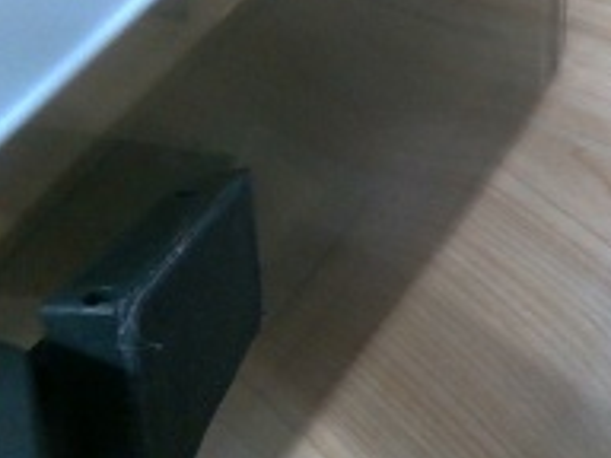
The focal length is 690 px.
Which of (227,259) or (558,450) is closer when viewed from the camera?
(227,259)

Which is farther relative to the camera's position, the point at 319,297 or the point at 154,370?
the point at 319,297

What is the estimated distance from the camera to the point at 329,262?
182mm

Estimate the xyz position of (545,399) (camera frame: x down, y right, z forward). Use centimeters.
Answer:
(3.8, 5.3, 14.9)

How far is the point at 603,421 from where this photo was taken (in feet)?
0.47

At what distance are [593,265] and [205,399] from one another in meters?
0.11

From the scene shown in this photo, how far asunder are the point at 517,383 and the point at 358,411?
0.124ft

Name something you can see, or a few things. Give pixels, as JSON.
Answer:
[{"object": "box wall", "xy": [405, 39]}]

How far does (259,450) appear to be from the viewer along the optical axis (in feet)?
0.56

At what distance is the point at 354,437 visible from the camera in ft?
0.53

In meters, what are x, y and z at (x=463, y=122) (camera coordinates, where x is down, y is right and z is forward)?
(-0.028, 0.041, 0.177)

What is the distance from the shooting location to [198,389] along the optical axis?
0.08 meters

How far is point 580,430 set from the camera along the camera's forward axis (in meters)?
0.14

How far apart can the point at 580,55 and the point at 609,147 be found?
0.112 feet

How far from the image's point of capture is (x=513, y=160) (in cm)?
18.1

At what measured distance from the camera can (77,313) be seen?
2.75 inches
